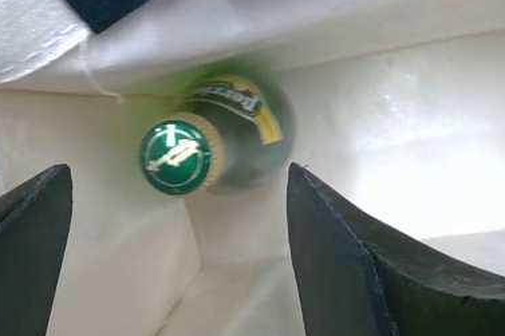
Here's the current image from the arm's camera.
Input: After mirroring the image top-to-bottom, is the canvas bag near (442, 67) on the right or left side?
Output: right
Input: Which half of the frame is the worse place to drop a tool that must not touch the part of the canvas bag near (442, 67), right or left?
Output: right
